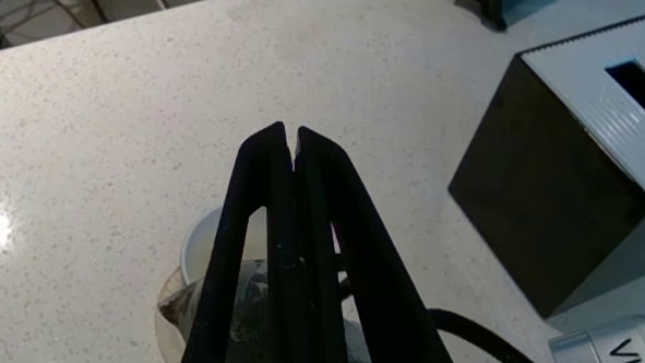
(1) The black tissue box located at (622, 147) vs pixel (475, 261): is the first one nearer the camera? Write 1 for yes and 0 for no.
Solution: 1
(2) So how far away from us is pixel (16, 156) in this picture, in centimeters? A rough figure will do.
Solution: 56 centimeters.
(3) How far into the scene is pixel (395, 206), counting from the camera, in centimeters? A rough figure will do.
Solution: 60 centimeters.
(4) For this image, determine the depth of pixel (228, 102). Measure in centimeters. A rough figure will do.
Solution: 64 centimeters.
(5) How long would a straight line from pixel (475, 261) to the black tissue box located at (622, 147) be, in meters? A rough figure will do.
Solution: 0.16 meters.
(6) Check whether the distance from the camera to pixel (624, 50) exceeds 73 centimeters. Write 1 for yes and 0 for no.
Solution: 0
